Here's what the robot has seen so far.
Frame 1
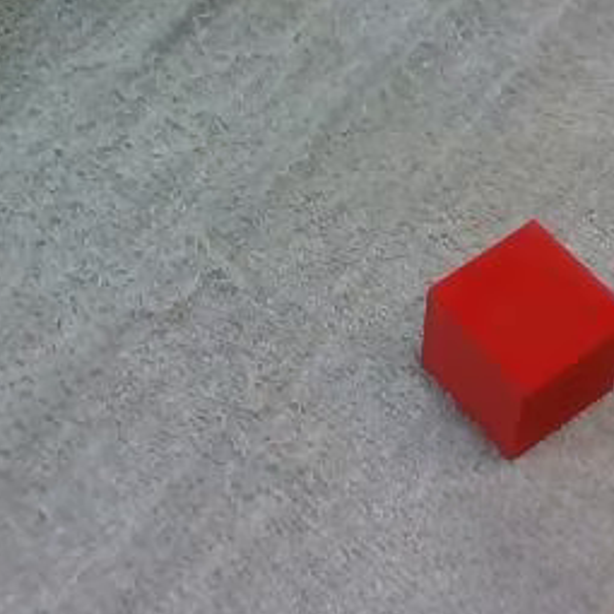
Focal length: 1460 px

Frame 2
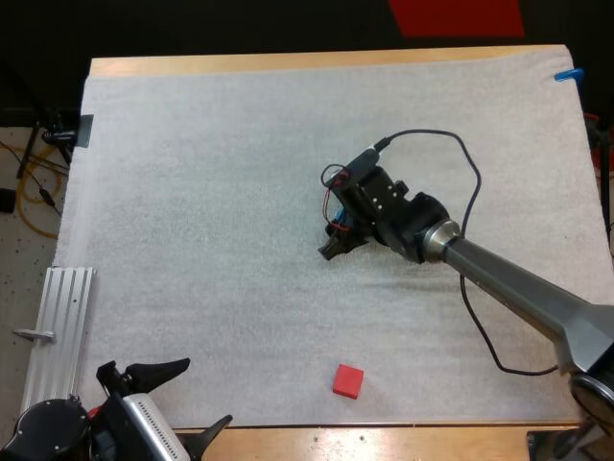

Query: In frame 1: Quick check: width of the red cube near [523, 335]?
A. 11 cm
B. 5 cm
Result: B
